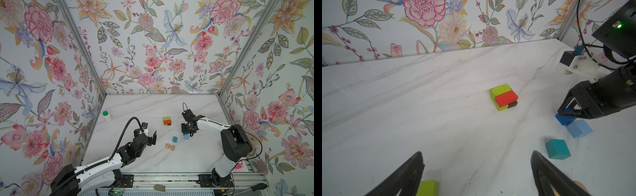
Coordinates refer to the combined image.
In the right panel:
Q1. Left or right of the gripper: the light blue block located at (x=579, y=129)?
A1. Right

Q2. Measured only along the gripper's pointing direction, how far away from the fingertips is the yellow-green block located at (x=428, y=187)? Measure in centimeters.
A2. 3.8 cm

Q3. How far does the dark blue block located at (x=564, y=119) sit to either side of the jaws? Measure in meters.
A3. 0.231 m right

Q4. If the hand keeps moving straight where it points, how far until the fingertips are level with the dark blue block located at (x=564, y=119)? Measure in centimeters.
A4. 16.8 cm

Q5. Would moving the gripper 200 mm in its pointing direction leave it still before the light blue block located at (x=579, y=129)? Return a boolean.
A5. False

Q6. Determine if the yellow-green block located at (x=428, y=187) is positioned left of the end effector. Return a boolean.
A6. True

